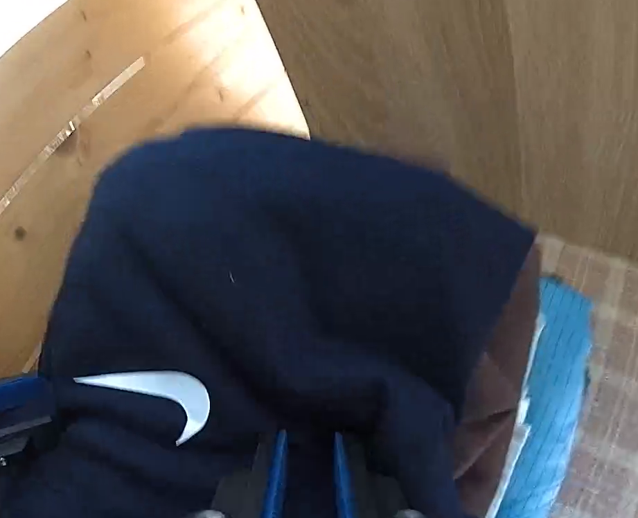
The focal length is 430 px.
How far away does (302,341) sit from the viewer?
0.350 feet

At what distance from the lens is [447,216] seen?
10.8 cm

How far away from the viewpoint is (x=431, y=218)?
108mm

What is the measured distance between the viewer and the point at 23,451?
14.2cm

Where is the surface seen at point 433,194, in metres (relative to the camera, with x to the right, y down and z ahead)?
(0.031, -0.018, 0.113)

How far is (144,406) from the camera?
125 millimetres

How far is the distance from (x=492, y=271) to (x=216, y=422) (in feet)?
0.287

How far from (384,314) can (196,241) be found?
0.060 meters

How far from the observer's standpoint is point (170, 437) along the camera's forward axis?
0.392 feet

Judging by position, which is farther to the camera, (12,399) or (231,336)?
(12,399)

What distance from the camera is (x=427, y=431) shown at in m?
0.084

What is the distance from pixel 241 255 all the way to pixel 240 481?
0.208 ft

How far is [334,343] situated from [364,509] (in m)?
0.045

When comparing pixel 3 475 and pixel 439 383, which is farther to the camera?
pixel 3 475

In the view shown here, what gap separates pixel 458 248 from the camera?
0.343 feet

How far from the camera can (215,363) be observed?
0.119 m

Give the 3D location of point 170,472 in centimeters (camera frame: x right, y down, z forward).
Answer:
(-4.7, 6.6, 11.6)

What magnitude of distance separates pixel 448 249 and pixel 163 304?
88mm

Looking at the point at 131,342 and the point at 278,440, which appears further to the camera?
the point at 131,342

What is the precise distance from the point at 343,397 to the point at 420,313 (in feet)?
0.092

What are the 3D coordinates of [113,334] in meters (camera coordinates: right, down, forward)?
(-0.073, 0.024, 0.137)
